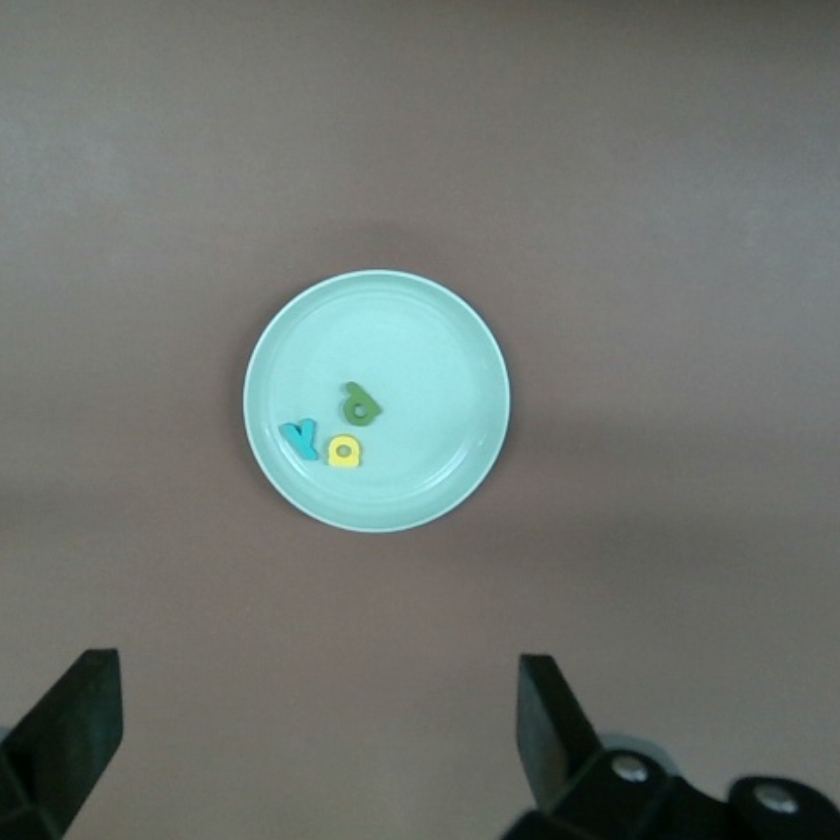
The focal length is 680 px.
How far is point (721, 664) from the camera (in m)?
0.59
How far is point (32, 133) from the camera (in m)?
0.48
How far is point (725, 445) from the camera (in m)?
0.55
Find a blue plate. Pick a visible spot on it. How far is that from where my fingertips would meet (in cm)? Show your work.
Where the fingertips would meet: pixel (325, 669), depth ≈ 16.4 cm
Blue plate: pixel (375, 377), depth ≈ 52.2 cm
Forward = object depth - fingertip depth = 52.2 - 16.4 = 35.8 cm
Right of the fingertips ≈ 1.5 cm
Down from the fingertips ≈ -9.5 cm
Distance = sqrt(forward^2 + right^2 + down^2) = sqrt(35.8^2 + 1.5^2 + (-9.5)^2) = 37.1 cm
